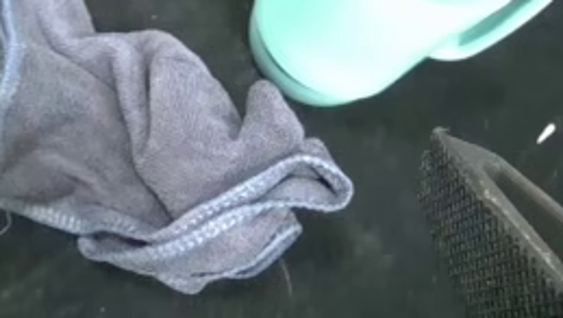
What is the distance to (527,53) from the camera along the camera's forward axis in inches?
16.13

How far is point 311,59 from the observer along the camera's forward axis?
0.304 m

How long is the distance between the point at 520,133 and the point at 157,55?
0.680 ft

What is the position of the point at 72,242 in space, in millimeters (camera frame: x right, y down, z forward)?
(-81, 33, 266)

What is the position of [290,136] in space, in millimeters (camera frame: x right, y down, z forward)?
(2, -8, 254)

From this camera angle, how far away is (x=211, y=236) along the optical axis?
9.55 inches

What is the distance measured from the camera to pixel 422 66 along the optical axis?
0.374 meters

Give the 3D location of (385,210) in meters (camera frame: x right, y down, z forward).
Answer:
(0.044, 0.023, 0.334)

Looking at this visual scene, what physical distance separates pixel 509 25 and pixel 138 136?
163mm

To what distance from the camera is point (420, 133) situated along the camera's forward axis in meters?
0.359

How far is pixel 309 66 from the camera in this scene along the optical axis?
309 mm

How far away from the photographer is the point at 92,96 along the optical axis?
248mm

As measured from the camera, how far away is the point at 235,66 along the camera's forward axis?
0.327m

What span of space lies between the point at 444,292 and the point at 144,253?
14.7 centimetres

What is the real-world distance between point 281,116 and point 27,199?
0.098 metres

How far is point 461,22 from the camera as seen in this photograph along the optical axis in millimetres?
267
